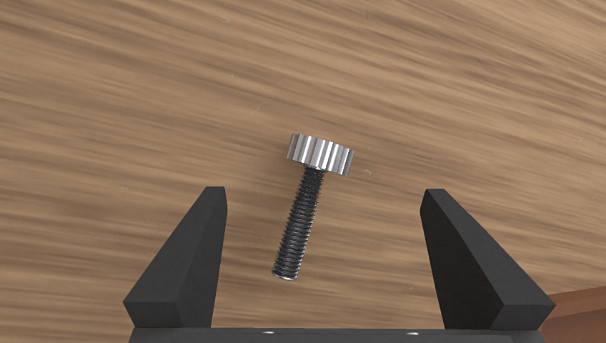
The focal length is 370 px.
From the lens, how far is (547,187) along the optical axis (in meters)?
0.223

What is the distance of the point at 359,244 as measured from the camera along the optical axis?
189 mm

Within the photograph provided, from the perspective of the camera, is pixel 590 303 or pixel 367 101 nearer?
pixel 367 101

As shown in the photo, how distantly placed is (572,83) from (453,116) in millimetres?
86

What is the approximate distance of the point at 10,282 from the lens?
14.6 centimetres

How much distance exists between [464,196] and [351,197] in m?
0.068

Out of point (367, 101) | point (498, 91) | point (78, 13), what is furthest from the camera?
point (498, 91)

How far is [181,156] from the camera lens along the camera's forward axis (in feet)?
0.527

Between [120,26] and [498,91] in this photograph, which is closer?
[120,26]

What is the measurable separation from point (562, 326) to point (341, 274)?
15.5 cm

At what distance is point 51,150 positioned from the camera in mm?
146

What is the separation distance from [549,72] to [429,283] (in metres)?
0.140

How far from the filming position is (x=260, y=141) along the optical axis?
0.170m

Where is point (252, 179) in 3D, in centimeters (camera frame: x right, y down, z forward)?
(-2.3, 0.3, 17.1)

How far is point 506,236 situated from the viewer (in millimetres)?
217

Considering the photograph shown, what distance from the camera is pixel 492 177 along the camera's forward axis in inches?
8.29

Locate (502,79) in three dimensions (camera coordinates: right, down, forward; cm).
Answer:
(11.0, -5.1, 20.7)
